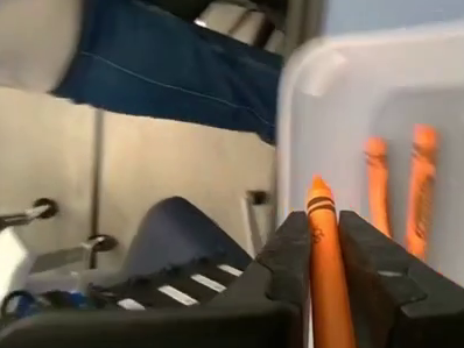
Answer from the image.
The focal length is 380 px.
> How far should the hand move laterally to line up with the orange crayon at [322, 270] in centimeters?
0.3 left
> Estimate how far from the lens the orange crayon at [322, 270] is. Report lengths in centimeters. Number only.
8.6
